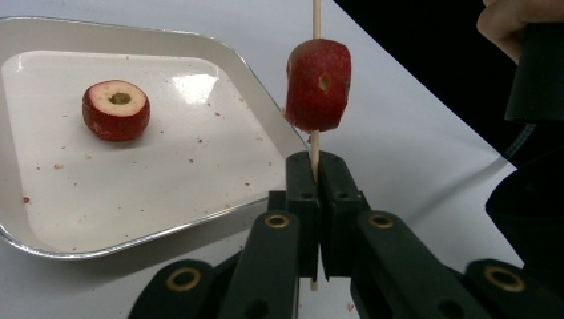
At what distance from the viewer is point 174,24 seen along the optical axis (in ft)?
0.834

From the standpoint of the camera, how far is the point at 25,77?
154 mm

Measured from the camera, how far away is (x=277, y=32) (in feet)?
1.106

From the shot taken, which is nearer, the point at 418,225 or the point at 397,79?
the point at 418,225

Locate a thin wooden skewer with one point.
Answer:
[317,13]

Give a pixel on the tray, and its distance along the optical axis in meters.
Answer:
(200, 200), 0.151 meters

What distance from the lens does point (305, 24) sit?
0.395 m

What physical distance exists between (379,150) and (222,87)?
0.487ft

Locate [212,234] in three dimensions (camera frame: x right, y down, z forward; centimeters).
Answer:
(-3.5, 3.7, 14.4)

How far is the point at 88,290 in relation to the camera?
0.357ft

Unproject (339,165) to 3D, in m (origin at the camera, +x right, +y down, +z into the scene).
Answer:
(0.019, 0.002, 0.095)

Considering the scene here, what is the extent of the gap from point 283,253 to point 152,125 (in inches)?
5.41

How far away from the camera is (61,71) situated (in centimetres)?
16.7

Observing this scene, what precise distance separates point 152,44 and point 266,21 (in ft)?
0.582

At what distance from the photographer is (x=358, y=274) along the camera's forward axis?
7.2 cm

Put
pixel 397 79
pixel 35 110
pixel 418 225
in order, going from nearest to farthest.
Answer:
pixel 35 110 → pixel 418 225 → pixel 397 79

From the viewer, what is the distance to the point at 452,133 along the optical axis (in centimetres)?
36.3

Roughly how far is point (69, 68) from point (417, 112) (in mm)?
352

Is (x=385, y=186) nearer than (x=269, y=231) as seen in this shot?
No
